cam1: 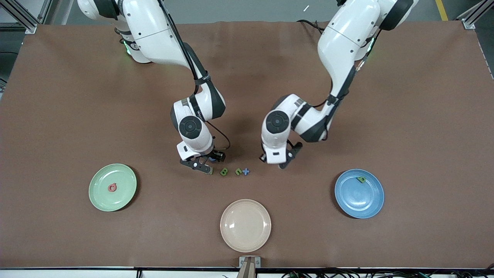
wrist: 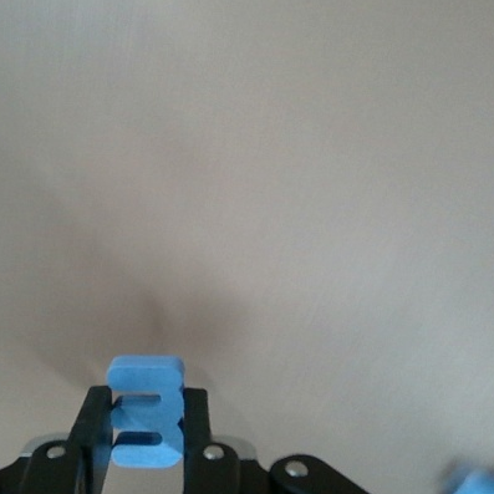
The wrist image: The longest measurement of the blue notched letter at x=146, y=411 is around 0.036 meters.
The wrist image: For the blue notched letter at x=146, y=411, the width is 0.023 meters.
